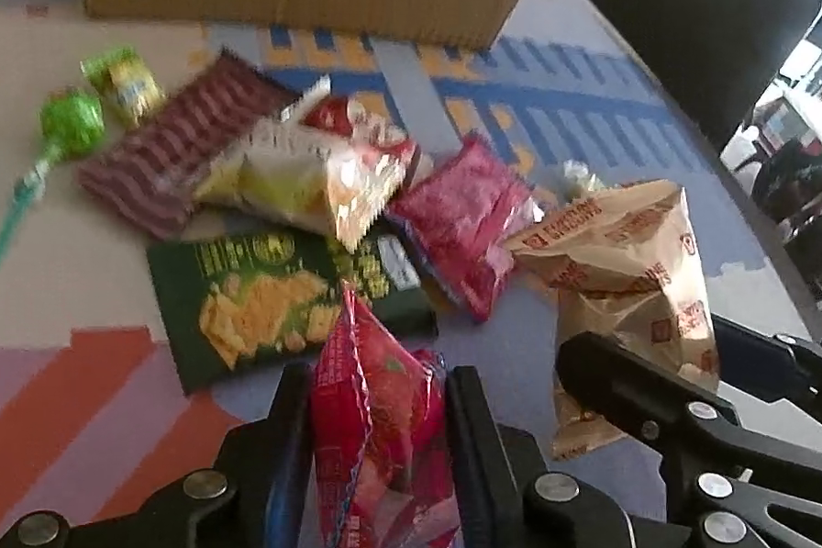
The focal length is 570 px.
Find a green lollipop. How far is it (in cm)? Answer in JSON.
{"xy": [72, 121], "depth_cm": 17.9}
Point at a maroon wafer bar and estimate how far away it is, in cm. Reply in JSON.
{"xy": [149, 175], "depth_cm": 18.9}
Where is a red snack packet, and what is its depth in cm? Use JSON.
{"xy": [460, 217], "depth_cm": 20.3}
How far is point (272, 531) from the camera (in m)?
0.071
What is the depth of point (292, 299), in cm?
17.2
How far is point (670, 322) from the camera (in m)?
0.140
